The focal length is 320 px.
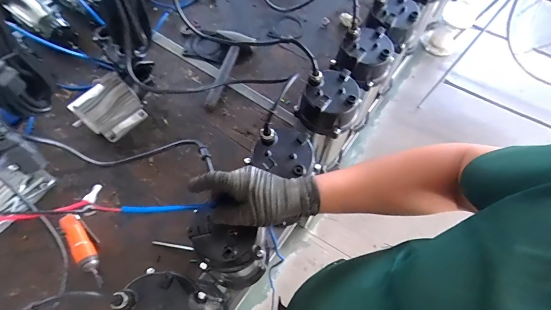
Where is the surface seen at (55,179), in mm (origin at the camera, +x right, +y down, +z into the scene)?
(-539, 61, 781)

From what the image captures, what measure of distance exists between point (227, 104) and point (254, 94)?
0.269 ft

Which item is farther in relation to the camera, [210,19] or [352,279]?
[210,19]

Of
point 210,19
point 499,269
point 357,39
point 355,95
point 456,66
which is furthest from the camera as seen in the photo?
point 456,66

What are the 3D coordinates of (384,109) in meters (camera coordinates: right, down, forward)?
(0.645, -0.268, 1.885)

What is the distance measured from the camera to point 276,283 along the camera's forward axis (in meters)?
1.407

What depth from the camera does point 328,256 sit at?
1.498 m

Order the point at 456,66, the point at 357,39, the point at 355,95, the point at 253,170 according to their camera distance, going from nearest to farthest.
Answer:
the point at 253,170 → the point at 355,95 → the point at 357,39 → the point at 456,66

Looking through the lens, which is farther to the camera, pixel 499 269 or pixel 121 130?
pixel 121 130

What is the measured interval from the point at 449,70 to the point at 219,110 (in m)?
1.695

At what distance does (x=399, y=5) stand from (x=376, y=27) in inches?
3.41

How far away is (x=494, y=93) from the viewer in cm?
186.7

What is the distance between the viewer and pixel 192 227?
0.497 metres

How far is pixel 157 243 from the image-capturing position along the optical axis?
0.730 m

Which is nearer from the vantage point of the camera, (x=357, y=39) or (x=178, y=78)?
(x=357, y=39)

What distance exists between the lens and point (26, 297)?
0.668 meters

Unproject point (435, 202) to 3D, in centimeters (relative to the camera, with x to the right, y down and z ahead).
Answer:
(22.6, 6.8, 44.6)

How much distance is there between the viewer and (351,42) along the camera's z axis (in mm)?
689

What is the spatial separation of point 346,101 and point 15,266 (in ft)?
2.618

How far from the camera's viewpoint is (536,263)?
21.6 cm

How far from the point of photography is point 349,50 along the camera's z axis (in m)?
0.678

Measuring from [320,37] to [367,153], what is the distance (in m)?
0.892

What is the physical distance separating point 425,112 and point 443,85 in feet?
0.599
